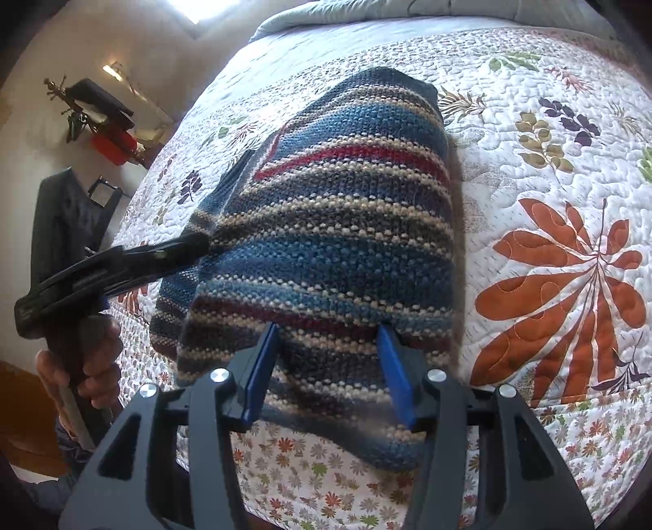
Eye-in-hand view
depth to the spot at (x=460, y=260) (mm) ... 159
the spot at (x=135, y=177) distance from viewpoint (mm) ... 1654
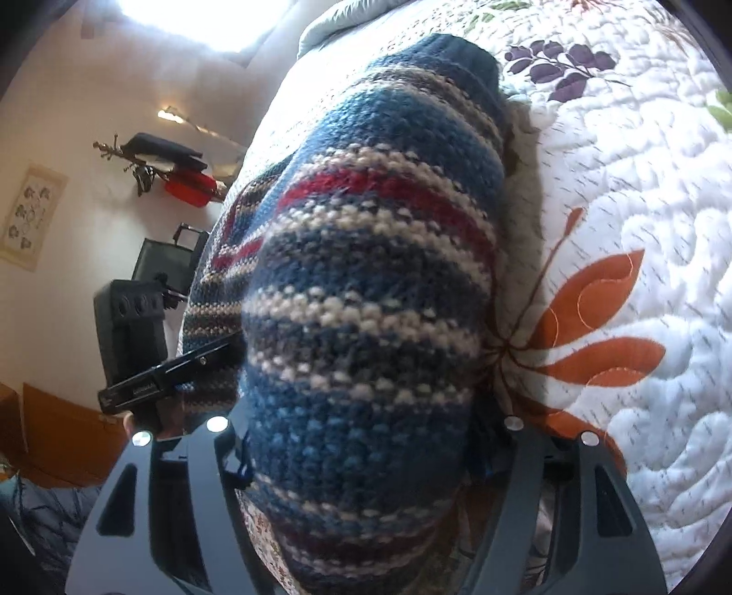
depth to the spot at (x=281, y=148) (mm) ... 571
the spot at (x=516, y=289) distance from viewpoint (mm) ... 94
